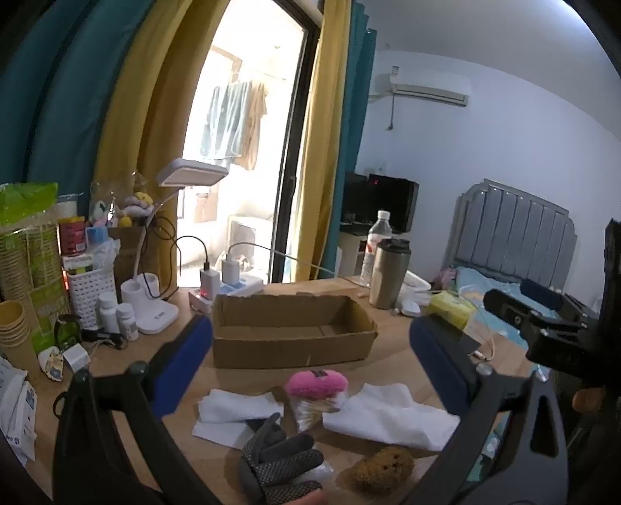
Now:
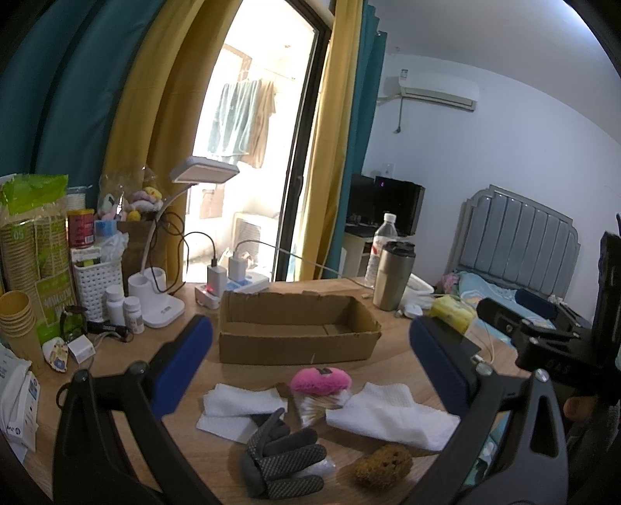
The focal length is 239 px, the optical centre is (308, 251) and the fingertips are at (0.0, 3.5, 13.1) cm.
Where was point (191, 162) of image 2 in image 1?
[177, 165]
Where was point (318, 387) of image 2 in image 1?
[313, 390]
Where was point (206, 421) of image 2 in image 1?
[201, 427]
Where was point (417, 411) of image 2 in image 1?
[417, 411]
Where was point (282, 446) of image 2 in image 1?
[278, 451]
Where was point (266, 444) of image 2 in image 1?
[262, 450]
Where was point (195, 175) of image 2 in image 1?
[182, 178]
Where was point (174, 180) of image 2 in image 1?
[161, 184]
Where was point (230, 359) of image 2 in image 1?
[224, 364]
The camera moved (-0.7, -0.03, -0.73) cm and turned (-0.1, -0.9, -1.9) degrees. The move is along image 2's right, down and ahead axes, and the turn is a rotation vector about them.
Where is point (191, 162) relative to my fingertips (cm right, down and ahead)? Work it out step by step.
Match in image 1: (177, 165)
Lens distortion: too large to triangulate
Depth: about 24.3 cm
Right of the camera: about -13.9 cm
Down from the camera: about -10.4 cm
From the fingertips = (right, down, depth) - fingertips = (-13.9, -10.4, 24.3) - (0.0, 3.5, 13.1) = (-13.9, -13.9, 11.2) cm
Between the fingers? no
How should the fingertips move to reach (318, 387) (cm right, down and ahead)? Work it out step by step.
Match in image 1: (313, 390)
Lens distortion: too large to triangulate
Depth: about 25.2 cm
Right of the camera: about 1.2 cm
Down from the camera: about 16.3 cm
From the fingertips = (right, down, depth) - fingertips = (1.2, 16.3, 25.2) - (0.0, 3.5, 13.1) = (1.2, 12.8, 12.1) cm
Between the fingers? no
